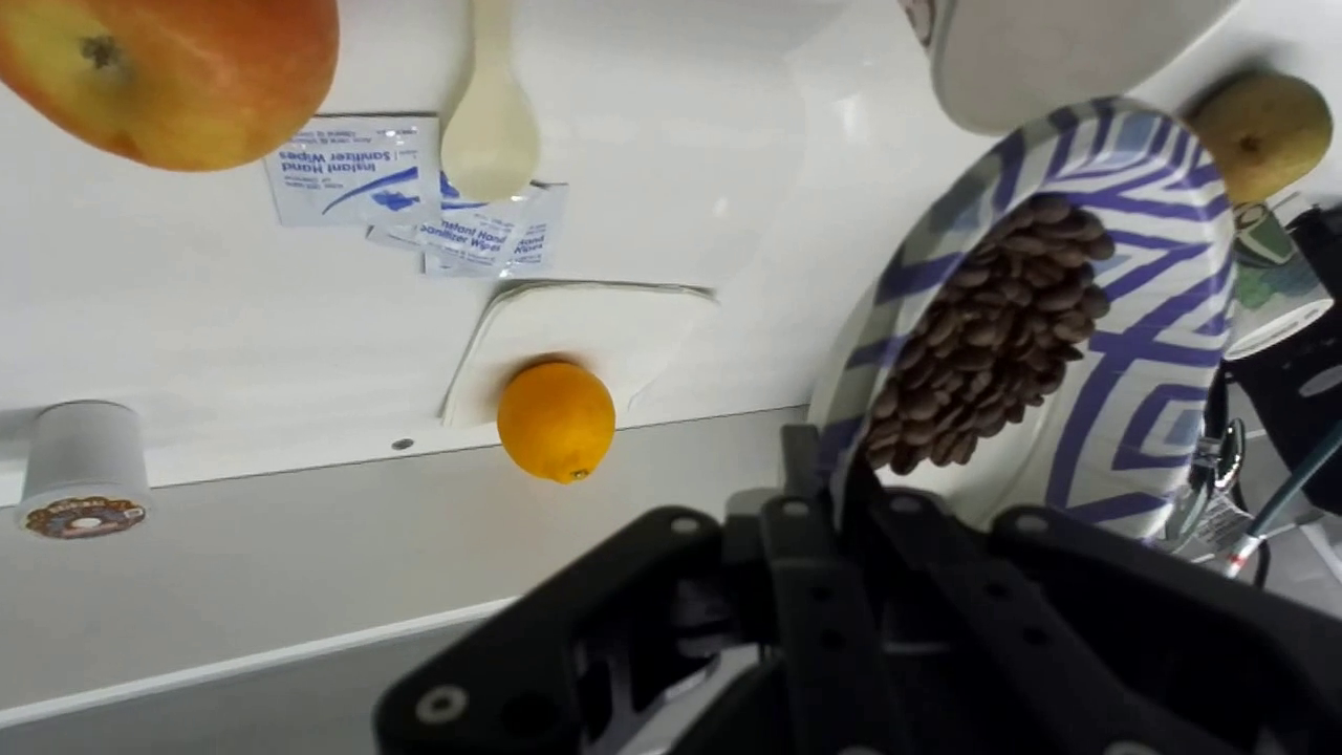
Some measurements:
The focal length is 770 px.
Measured from the camera, the cream-colored spoon is 11 inches away.
The bowl sits 8 inches from the camera.
